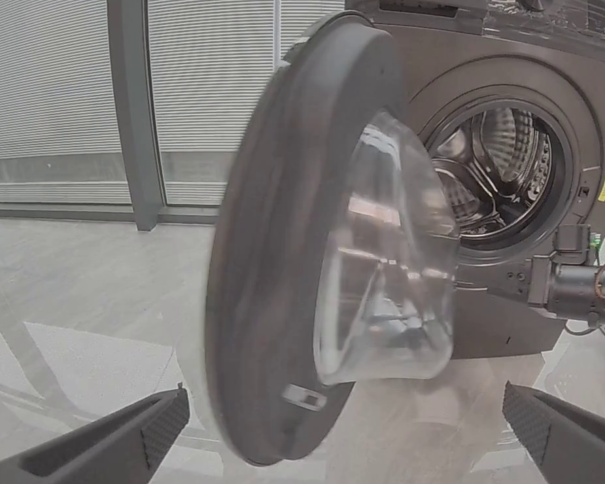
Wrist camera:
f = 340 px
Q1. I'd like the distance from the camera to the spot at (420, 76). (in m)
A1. 0.472

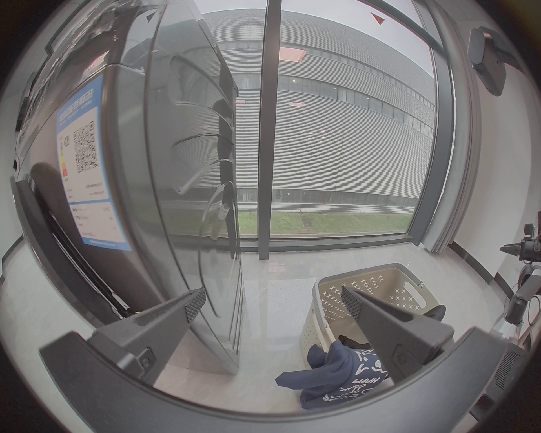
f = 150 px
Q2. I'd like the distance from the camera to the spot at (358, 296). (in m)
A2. 0.077

